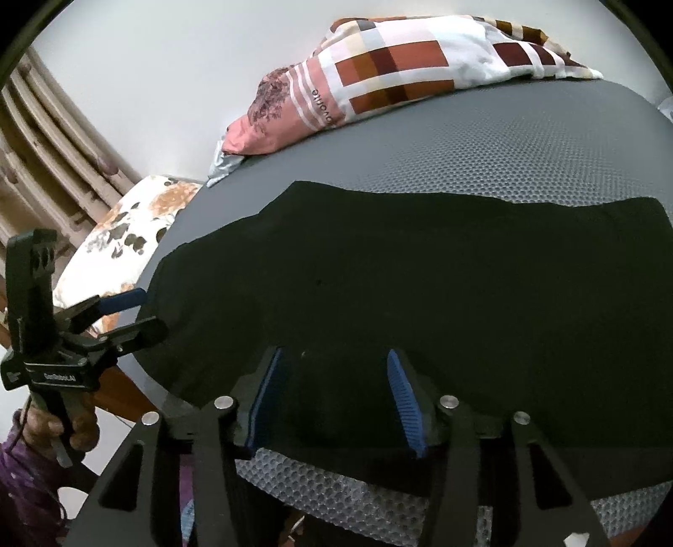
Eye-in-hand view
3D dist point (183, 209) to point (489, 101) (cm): 80.6
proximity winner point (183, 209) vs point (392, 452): point (392, 452)
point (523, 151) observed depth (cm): 16.8
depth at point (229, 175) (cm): 58.9
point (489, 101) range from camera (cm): 24.0
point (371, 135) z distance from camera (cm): 31.4
